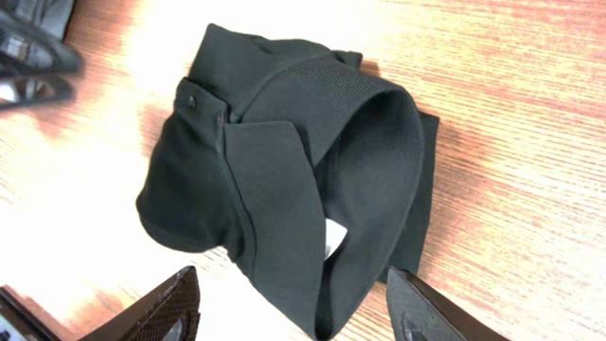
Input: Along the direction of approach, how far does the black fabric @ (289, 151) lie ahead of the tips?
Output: Roughly 12.3 cm
